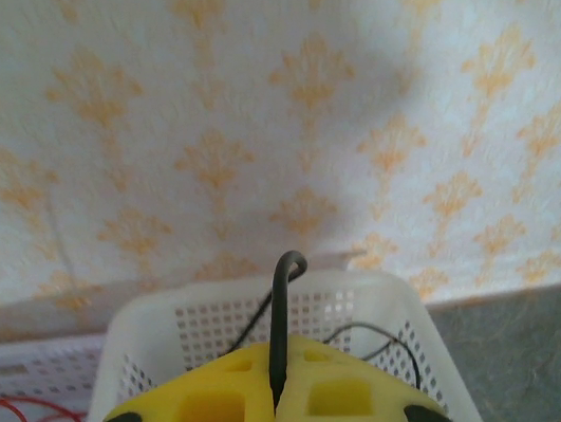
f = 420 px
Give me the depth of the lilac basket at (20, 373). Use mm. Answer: 364
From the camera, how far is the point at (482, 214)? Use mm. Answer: 407
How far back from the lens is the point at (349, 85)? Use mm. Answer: 293
